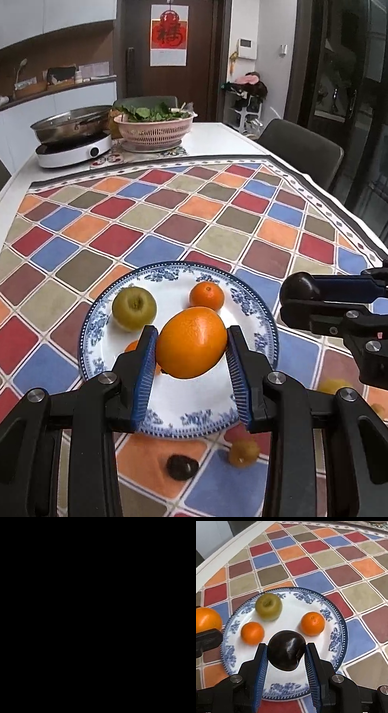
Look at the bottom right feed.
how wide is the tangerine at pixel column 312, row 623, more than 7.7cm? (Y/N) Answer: N
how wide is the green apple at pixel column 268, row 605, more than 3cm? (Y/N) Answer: Y
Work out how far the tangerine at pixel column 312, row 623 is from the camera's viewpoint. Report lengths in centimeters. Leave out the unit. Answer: 24.9
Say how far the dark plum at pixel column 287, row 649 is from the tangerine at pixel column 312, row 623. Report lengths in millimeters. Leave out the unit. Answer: 146
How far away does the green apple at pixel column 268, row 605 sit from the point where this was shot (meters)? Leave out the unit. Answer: 0.273
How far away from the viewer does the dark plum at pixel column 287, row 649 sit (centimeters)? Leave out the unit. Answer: 10.9
